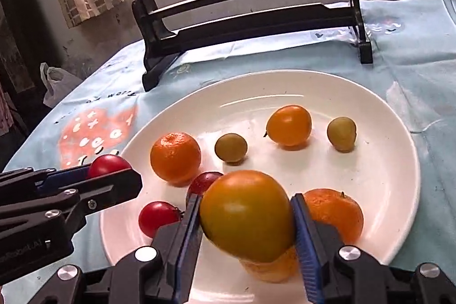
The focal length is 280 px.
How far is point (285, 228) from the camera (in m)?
0.103
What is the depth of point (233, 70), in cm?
38.7
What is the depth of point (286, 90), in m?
0.290
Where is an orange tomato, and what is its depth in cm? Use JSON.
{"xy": [246, 216], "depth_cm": 10.0}
